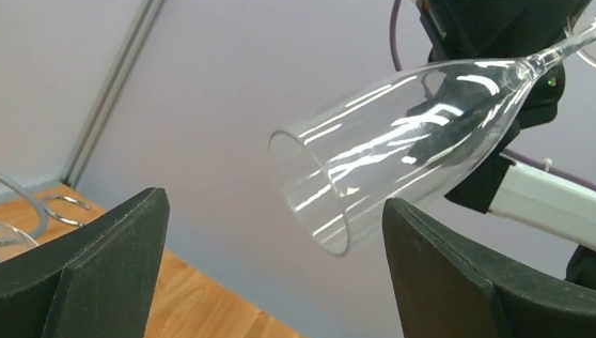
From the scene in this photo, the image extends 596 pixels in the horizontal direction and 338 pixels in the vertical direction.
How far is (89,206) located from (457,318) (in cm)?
86.5

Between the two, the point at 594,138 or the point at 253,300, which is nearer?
the point at 594,138

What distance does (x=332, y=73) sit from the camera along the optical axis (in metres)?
0.84

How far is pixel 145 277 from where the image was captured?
0.13m

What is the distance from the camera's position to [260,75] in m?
0.85

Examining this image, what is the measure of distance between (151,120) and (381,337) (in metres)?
0.61

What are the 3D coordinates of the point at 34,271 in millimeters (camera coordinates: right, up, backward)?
(-47, -18, -80)

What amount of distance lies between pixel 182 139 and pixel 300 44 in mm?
294

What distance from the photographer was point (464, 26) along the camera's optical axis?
0.34 meters

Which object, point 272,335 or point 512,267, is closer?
point 512,267

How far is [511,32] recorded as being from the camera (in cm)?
30.8

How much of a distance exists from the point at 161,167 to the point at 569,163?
739mm

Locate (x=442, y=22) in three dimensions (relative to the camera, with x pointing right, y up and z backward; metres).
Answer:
(0.109, 0.110, -0.347)

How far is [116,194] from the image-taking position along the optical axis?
36.57 inches

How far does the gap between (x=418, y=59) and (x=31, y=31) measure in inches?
24.25

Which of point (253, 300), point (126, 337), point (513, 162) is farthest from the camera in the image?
point (253, 300)

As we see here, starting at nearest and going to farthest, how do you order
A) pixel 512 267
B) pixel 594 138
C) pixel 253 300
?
1. pixel 512 267
2. pixel 594 138
3. pixel 253 300

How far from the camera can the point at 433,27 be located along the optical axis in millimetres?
355

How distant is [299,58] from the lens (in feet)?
2.75

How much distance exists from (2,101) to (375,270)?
0.69 metres

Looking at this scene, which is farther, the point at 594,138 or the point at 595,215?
the point at 594,138

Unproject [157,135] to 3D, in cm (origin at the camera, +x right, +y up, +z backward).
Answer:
(-27.9, 6.7, -89.9)

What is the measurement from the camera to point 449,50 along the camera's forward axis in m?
0.35
